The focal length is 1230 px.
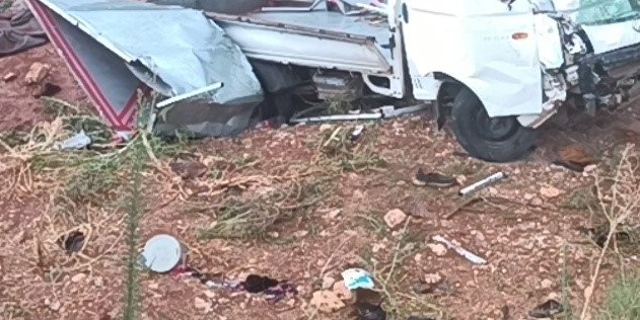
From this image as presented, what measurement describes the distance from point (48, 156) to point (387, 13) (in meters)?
2.29

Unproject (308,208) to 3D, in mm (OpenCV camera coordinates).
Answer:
(-61, 273, 7012)

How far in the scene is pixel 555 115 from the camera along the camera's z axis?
24.1 feet

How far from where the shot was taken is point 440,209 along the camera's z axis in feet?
22.6

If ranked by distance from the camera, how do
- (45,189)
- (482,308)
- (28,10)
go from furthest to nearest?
1. (28,10)
2. (45,189)
3. (482,308)

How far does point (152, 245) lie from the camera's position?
6.52 meters

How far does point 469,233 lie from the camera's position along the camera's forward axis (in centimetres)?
661

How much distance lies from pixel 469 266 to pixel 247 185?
5.40 feet

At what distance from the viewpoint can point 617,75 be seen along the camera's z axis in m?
6.90

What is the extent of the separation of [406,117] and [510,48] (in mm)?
1396

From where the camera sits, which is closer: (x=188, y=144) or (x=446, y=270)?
(x=446, y=270)

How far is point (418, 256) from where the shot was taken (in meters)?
6.39

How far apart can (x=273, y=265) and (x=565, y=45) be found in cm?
201

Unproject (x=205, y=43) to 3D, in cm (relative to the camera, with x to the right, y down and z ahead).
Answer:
(-76, -78, 821)

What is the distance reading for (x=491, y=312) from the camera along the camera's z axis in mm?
5832

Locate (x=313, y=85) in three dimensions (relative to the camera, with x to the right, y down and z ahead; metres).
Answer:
(-0.04, -0.52, 8.52)

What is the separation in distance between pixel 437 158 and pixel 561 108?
82 cm

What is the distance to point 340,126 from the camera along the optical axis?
26.3 ft

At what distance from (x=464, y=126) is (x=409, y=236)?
3.37 ft

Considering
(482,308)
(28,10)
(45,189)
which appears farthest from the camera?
(28,10)

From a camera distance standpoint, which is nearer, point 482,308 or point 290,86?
point 482,308

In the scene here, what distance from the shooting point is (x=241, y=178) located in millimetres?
7391

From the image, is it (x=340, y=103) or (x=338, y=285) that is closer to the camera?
(x=338, y=285)
